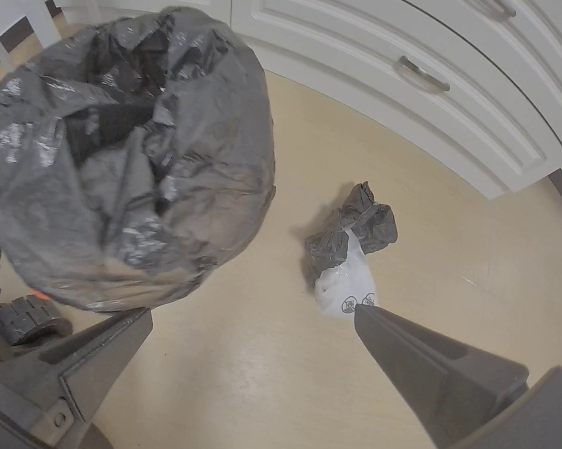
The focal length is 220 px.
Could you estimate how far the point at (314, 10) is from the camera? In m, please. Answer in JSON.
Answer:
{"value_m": 0.287}
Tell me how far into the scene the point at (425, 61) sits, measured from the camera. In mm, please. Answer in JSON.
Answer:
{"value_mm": 297}
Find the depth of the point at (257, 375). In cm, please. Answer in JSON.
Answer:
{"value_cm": 28.9}
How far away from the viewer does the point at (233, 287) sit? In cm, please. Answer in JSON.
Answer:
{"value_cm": 31.6}
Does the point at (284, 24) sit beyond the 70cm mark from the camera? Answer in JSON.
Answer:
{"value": false}
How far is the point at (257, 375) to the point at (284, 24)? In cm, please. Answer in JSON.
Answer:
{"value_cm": 60.8}
